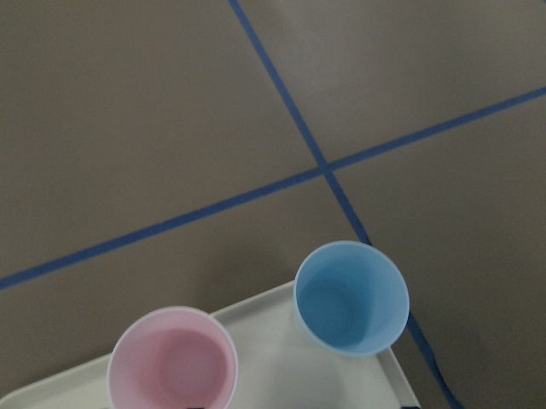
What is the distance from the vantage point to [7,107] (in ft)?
1.30

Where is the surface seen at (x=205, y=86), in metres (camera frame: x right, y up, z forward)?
(-0.073, 0.129, 0.425)

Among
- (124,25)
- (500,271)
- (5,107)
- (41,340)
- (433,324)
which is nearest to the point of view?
(41,340)

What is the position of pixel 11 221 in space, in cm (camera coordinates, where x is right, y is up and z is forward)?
(-23.3, -1.3, 35.2)

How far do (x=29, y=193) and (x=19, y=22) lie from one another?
0.720 ft

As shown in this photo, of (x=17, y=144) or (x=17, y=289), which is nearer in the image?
(x=17, y=289)

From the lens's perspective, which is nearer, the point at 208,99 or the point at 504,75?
the point at 208,99

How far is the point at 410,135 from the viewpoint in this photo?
16.50 inches

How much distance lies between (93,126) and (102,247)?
129 mm

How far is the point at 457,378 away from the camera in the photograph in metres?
0.33

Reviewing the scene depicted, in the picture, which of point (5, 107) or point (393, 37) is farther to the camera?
point (393, 37)

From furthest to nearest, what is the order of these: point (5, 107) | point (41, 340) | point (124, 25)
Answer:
point (124, 25), point (5, 107), point (41, 340)

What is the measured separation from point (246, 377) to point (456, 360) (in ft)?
0.58

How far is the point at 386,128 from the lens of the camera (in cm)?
42.0

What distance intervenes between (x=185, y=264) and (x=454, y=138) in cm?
30.5

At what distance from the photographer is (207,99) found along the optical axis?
0.42 metres

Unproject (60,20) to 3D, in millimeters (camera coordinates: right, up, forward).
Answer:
(-242, 212, 447)

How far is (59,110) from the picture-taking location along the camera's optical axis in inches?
15.73

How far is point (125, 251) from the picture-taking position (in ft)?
1.14

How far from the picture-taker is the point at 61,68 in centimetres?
42.0

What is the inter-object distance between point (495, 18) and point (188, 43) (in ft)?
1.26

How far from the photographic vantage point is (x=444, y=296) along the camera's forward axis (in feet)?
1.16

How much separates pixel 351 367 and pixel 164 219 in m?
0.21
